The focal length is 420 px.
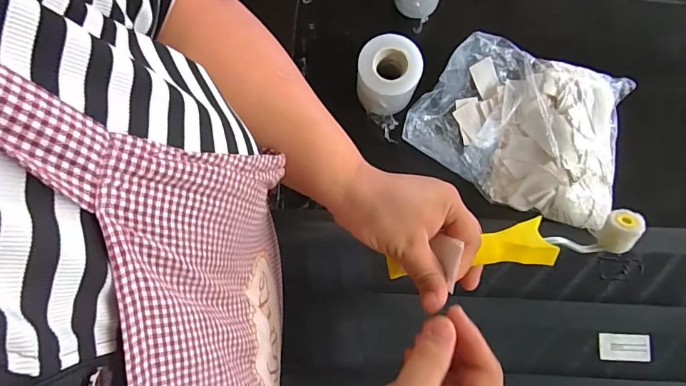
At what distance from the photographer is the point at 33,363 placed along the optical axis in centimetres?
15.2

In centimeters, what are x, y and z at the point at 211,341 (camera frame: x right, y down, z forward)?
(-7.0, 8.0, 22.7)

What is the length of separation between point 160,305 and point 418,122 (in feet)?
1.095

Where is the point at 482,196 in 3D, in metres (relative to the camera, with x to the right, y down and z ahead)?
(0.149, 0.004, 0.452)

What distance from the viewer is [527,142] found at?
1.444 feet

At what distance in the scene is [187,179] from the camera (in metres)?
0.211

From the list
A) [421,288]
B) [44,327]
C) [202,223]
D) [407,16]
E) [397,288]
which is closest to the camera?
[44,327]

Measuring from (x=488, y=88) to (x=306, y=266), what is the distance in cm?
28.2

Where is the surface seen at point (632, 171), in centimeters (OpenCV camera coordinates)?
(34.6, -2.5, 50.6)

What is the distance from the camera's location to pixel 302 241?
0.448 metres

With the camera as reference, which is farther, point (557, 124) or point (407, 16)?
point (407, 16)

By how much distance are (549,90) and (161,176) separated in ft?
1.345

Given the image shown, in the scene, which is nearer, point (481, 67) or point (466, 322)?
point (466, 322)

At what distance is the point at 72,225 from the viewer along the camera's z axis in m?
0.167

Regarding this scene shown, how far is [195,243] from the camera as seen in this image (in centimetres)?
22.1

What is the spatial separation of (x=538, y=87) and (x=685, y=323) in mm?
286

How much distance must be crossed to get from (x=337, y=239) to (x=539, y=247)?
19.9cm

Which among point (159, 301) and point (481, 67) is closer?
point (159, 301)

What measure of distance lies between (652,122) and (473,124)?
0.772 ft

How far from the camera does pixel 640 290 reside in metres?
0.441

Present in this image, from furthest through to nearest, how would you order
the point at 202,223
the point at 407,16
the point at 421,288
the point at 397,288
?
1. the point at 407,16
2. the point at 397,288
3. the point at 421,288
4. the point at 202,223

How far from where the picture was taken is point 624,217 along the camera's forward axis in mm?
340

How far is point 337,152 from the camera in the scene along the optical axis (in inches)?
12.46
